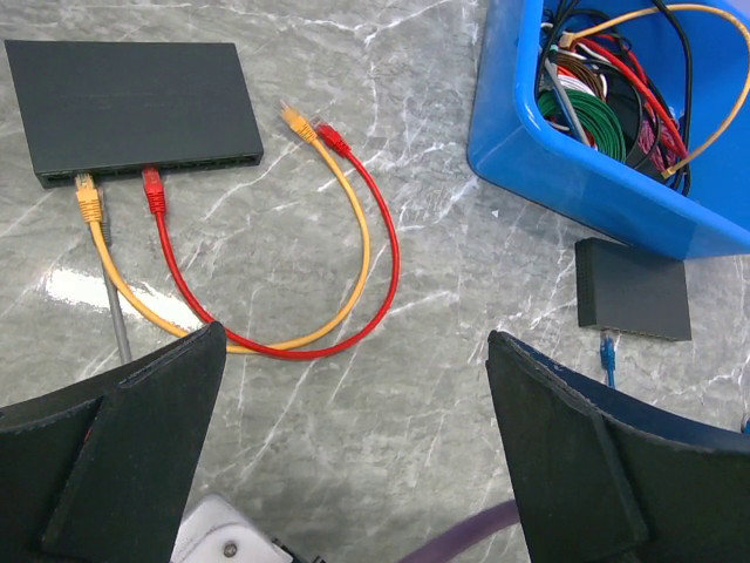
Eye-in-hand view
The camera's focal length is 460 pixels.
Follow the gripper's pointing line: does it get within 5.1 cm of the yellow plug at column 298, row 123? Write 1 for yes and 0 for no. 0
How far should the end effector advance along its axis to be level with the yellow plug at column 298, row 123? 28.8 cm forward.
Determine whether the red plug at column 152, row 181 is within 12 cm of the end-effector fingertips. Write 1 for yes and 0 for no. 0
